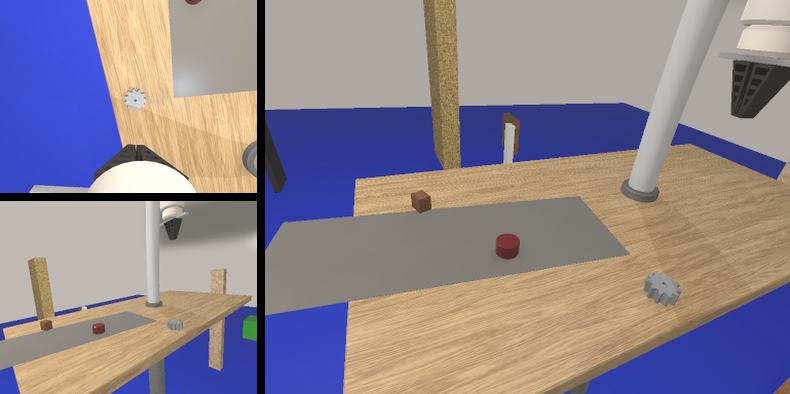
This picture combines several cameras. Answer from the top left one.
How far is the surface at (203, 149) from me, looking through this camera? In millimetres, please. No need to be exact. Answer: 444 mm
What is the distance between the gear at (135, 102) and the surface at (37, 180), measured point to point? In millimetres, please. No need to be exact. Answer: 1455 mm
Length of the straight line joining the surface at (121, 110) and the surface at (214, 96)? In millimetres, please. No need to be exact. Answer: 213 mm
in the picture how much farther away the surface at (37, 77) is than the surface at (121, 110)
In millimetres, please. No need to be exact. Answer: 894 mm
Roughly how much farther back than the gear at (135, 102) is the surface at (37, 180)? In millimetres, please. No need to be exact. Answer: 1066 mm
Depth-wise, which is further back, the surface at (214, 96) or the surface at (34, 37)? Answer: the surface at (34, 37)
If you stretched a string from the surface at (34, 37) straight to the surface at (30, 112), how long would it be? In millimetres, please. No need to be exact. Answer: 548 mm
